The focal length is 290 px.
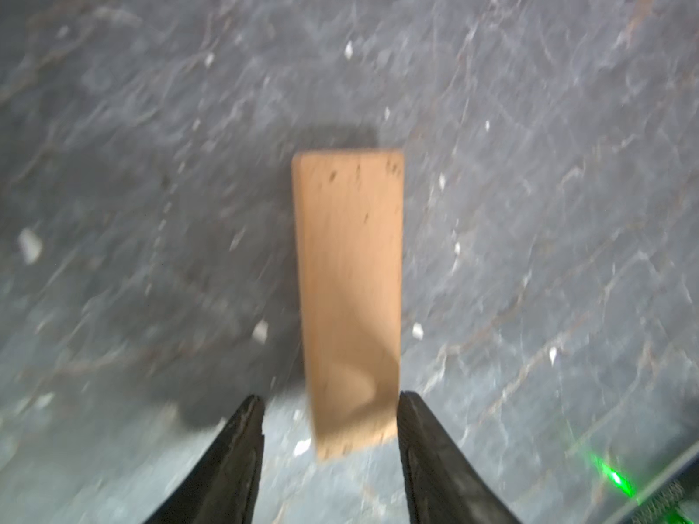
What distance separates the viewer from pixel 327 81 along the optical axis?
0.077 m

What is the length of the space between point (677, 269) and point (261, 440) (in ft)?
0.699

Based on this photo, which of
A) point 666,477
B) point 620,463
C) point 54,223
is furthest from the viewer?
point 666,477

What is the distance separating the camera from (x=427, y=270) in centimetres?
10.6

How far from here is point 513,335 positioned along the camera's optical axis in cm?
13.0

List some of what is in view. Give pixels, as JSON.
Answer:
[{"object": "tan building block", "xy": [348, 295]}]

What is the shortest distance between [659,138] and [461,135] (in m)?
0.102

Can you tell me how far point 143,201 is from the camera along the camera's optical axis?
6.9 centimetres

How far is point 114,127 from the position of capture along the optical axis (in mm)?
64

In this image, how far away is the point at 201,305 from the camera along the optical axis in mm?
81

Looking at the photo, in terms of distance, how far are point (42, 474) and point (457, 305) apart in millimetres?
136

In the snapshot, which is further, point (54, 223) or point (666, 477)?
point (666, 477)

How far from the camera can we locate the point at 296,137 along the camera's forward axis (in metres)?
0.078

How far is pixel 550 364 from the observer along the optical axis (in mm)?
145

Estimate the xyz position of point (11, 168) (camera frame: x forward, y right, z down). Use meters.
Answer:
(0.059, -0.074, -0.019)

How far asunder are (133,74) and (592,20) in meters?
0.145

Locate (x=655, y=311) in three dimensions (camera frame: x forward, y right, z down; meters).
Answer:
(0.165, 0.159, 0.024)

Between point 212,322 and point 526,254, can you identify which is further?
point 526,254
